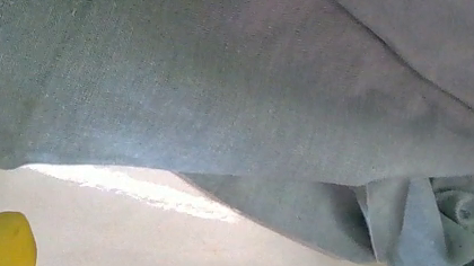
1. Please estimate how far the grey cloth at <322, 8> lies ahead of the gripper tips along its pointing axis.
About 123 mm.
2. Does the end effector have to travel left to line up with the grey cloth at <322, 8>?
No.
